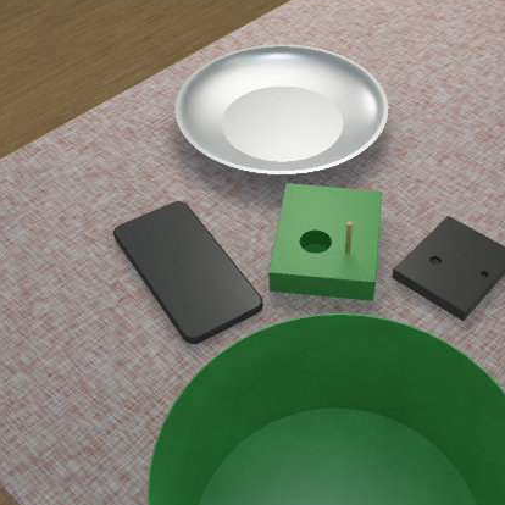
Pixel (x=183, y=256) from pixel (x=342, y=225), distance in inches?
5.7
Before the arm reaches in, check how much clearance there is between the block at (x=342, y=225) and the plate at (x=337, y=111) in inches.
0.4
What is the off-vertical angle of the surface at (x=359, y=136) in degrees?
66
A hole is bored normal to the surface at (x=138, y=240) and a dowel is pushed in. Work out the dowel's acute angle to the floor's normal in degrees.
0
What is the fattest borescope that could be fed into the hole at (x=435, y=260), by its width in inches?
0.4
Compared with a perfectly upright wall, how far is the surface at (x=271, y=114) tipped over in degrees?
90
